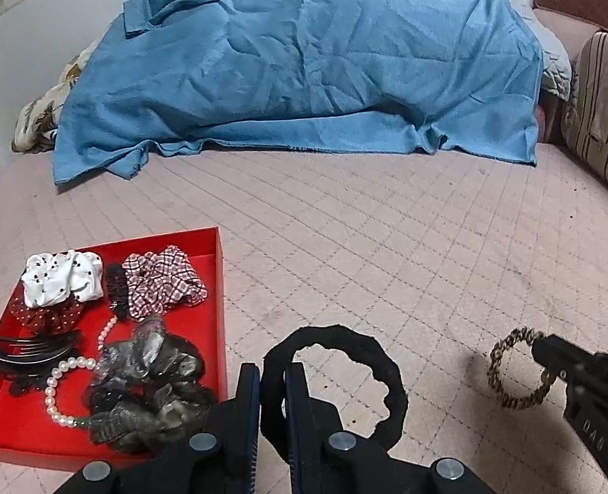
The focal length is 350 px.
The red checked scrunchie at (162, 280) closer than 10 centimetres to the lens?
No.
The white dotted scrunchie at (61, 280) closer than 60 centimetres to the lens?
Yes.
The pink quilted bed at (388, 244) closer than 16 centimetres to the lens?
No.
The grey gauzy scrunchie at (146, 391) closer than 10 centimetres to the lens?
No.
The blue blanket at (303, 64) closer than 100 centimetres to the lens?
Yes.
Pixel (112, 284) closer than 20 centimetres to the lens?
No.
